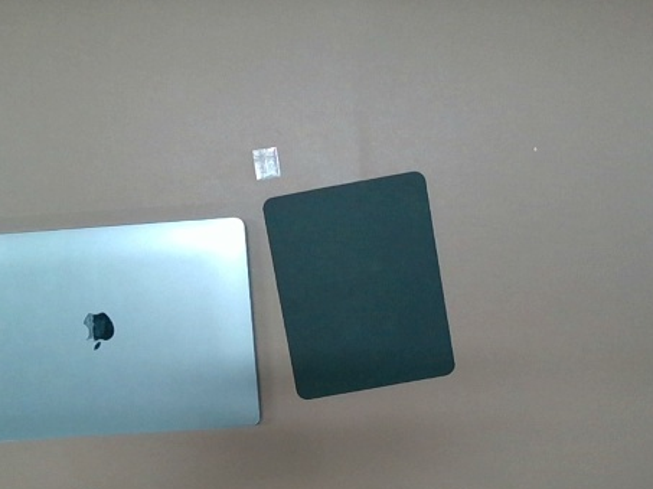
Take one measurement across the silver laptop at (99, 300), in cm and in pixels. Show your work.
Actual size ≈ 20.7 cm
Opposite edges: (94, 229), (109, 433)
Size in the image = sqrt((109 - 94)^2 + (433 - 229)^2) = 205 px
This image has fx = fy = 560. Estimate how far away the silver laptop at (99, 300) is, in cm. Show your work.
Depth = focal length * actual size / size in the image = 560 * 20.7 / 205 = 56.5 cm
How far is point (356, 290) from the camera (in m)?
0.56
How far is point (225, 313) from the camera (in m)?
0.56
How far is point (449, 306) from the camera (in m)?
0.56
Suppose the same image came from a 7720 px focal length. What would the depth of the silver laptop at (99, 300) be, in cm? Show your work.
Depth = focal length * actual size / size in the image = 7720 * 20.7 / 205 = 779.5 cm
